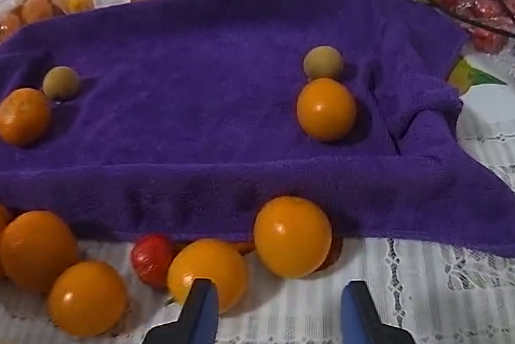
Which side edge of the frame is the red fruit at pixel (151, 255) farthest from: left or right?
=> right
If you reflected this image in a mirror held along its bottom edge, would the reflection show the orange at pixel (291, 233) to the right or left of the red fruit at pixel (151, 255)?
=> right
